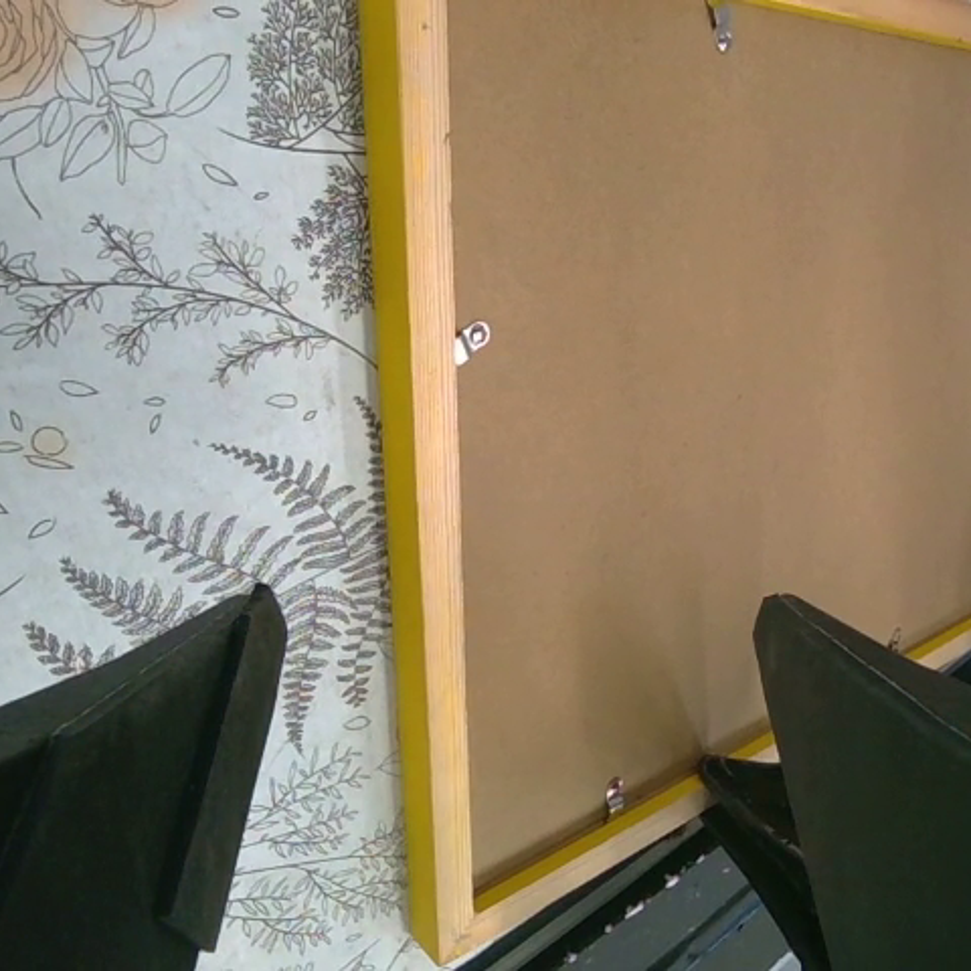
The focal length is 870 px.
How should I move, left or right, to get my gripper in line with the small metal clip located at (618, 789)? right
how far away is the small metal clip located at (618, 789) from the camera in this shot
A rough figure will do. 358mm
